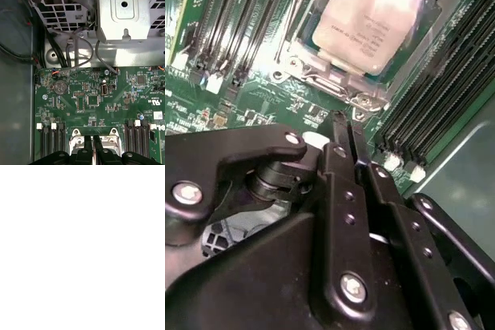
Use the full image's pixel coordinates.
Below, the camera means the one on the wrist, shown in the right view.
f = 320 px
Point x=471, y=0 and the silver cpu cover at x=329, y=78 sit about 8.2 centimeters from each other.
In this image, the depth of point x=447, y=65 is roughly 17.8 centimeters.
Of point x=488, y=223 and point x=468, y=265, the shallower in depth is point x=468, y=265.
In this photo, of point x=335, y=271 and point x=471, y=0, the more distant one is point x=471, y=0.
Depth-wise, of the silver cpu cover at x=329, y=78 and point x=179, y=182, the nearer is point x=179, y=182.
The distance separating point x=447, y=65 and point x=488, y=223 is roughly 8.8 centimeters.
